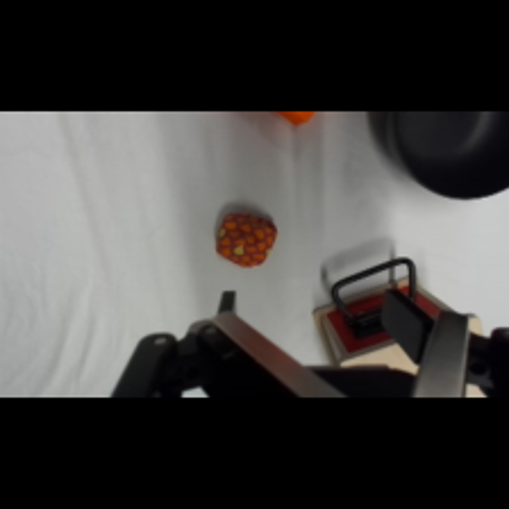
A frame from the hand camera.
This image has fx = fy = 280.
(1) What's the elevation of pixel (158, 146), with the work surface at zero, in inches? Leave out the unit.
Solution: 0.0
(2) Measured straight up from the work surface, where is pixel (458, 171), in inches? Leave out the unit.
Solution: 0.8
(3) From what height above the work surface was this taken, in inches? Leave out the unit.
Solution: 13.3
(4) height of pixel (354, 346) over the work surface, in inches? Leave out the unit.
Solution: 3.3
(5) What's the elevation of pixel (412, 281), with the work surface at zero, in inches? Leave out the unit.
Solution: 1.9
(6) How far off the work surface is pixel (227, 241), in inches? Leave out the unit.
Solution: 1.9
